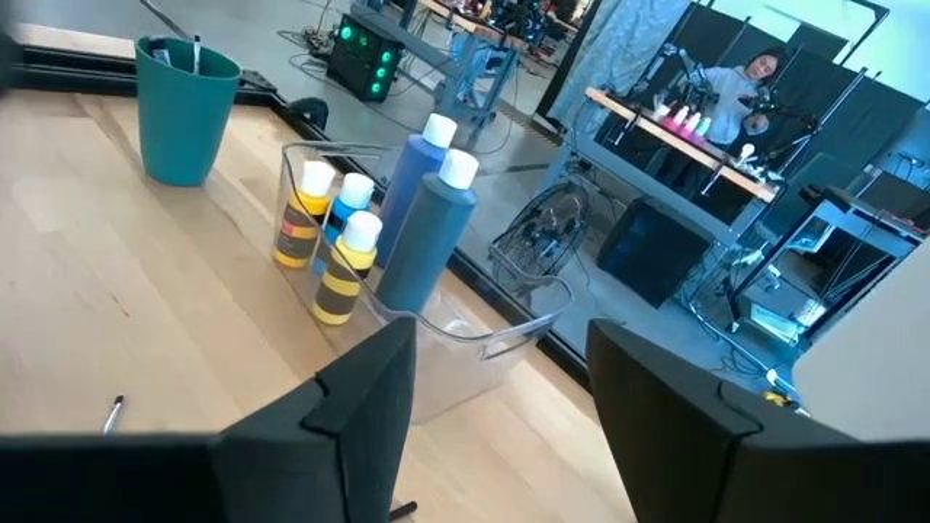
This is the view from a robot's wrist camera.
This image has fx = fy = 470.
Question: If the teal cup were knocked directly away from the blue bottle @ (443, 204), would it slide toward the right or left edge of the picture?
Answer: left

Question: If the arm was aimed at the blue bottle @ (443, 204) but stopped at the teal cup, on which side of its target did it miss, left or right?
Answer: left

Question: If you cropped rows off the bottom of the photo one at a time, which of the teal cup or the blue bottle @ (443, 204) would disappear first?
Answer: the blue bottle

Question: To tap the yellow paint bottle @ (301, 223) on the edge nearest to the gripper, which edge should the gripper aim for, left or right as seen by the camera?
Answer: right

